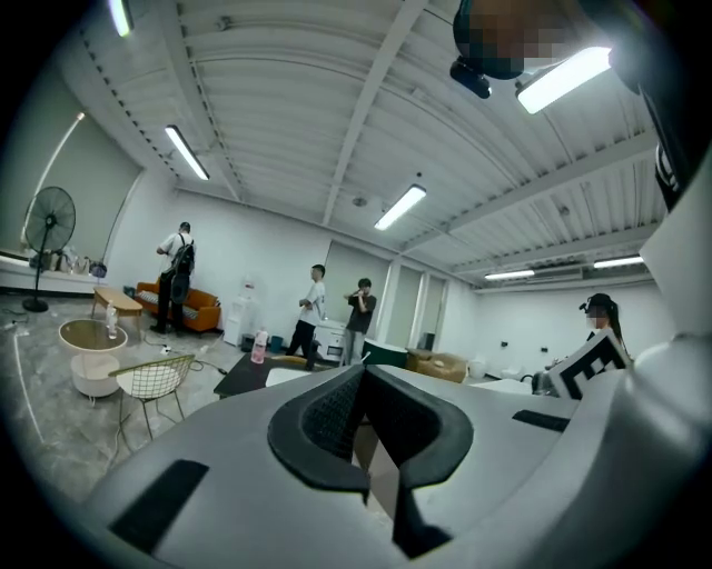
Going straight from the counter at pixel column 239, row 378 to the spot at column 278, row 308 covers 2.71 m.
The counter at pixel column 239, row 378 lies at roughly 0.60 m from the camera.
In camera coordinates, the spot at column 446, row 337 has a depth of 4.21 m.
